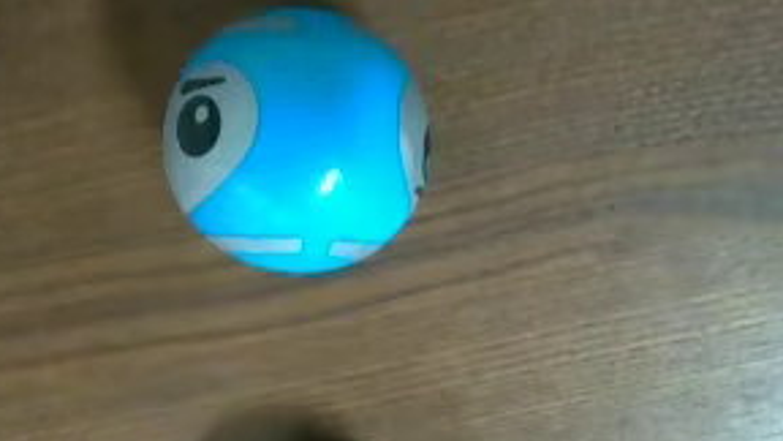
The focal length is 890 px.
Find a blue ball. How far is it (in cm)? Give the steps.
Pixel: (297, 112)
Opposite edges: (164, 141), (428, 141)
Size in the image = 428 - 164 = 264 px
Actual size ≈ 5.7 cm
Distance = focal length · actual size / size in the image = 890 · 5.7 / 264 = 19.2 cm
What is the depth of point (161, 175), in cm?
23.9
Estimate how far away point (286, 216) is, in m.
0.185
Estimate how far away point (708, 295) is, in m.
0.246
